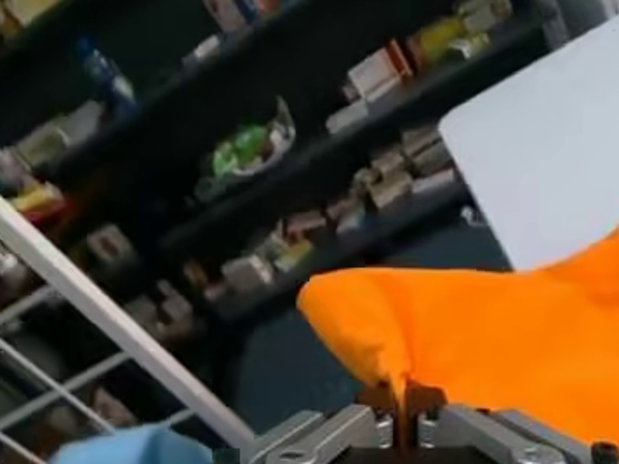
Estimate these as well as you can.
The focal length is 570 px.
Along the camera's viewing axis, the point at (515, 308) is 28 centimetres out.
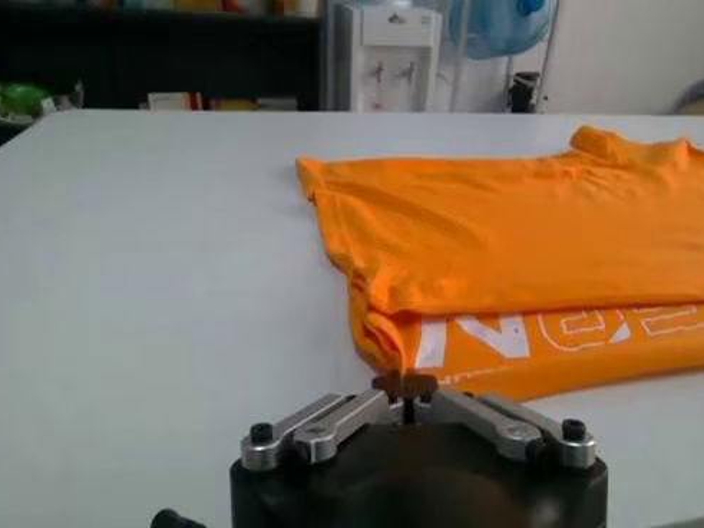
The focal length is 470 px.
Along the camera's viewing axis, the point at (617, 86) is 211 centimetres out.
